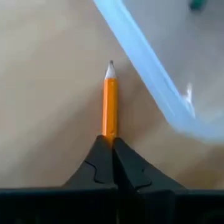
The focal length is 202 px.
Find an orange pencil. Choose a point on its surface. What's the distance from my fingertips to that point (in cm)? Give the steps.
Where the fingertips would meet: pixel (115, 149), depth ~ 11.0 cm
Orange pencil: pixel (110, 102), depth ~ 9.6 cm
Forward = object depth - fingertip depth = 9.6 - 11.0 = -1.4 cm
Right of the fingertips ~ -0.4 cm
Down from the fingertips ~ -2.5 cm
Total distance = sqrt(forward**2 + right**2 + down**2) = sqrt((-1.4)**2 + (-0.4)**2 + (-2.5)**2) = 2.9 cm
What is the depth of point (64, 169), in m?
0.096
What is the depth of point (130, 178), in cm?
6.7
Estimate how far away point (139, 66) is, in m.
0.099
